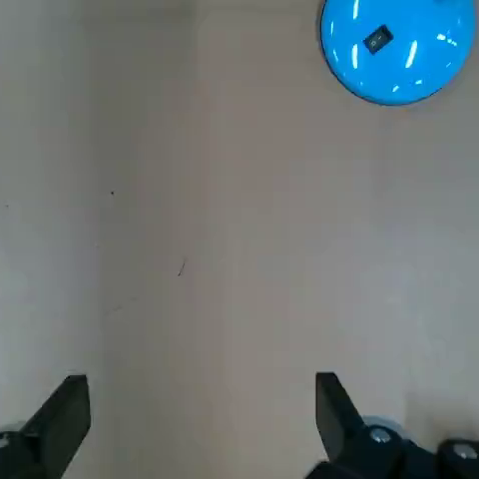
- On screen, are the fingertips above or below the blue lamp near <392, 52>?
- below
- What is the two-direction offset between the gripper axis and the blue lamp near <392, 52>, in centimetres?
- right: 15.3 cm, up: 19.8 cm
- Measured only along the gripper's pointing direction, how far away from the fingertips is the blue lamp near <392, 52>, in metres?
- about 0.204 m
